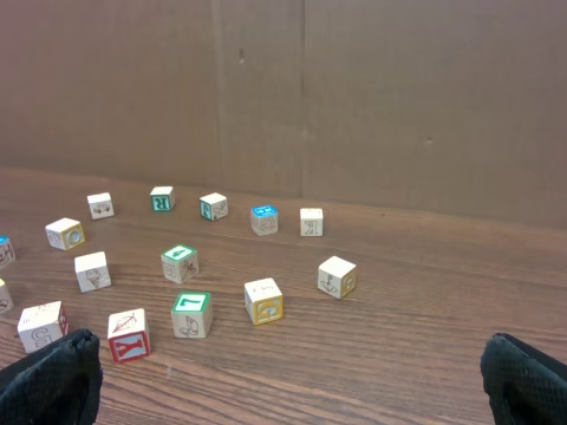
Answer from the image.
[request] To make more packing room between the gripper and the red-edged block at pixel x=129, y=344, which direction should the red-edged block at pixel x=129, y=344 be pushed, as seen from the camera, left or right?
[reply] left
[request] To place a caption next to the red-edged block at pixel x=129, y=344 inside the gap between the red-edged block at pixel x=129, y=344 and the gripper, should it sit to the right or left of the red-edged block at pixel x=129, y=344?
[reply] right
[request] Turning the image 90 degrees clockwise, in which half would the pale cube at pixel x=92, y=270 land, bottom or top?
[reply] top
